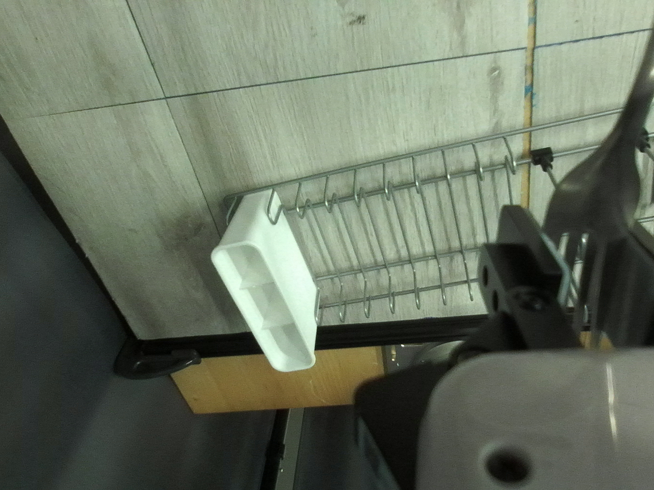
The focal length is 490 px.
For the dark shiny metal fork located at <611, 167> and the surface at <5, 427>, which is farther from the camera? Answer in a sentence. Of the dark shiny metal fork located at <611, 167> and the surface at <5, 427>, the one with the larger depth is the surface at <5, 427>.
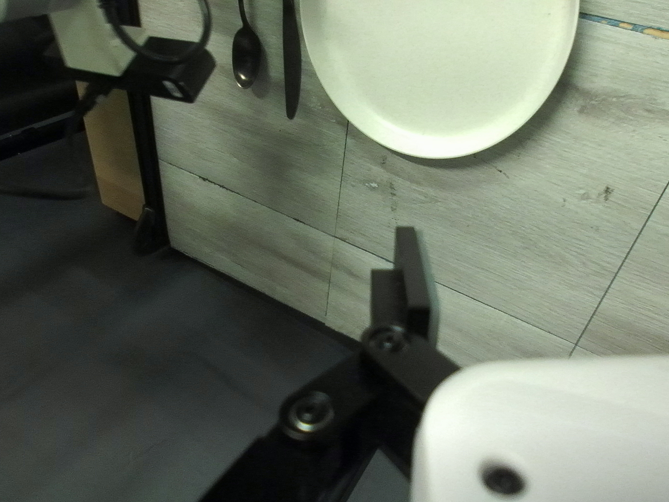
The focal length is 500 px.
For the plate located at <448, 66> and the surface at <112, 45>, which is farther from the camera? Answer in a sentence. Of the plate located at <448, 66> and the surface at <112, 45>, the one with the larger depth is the plate located at <448, 66>.
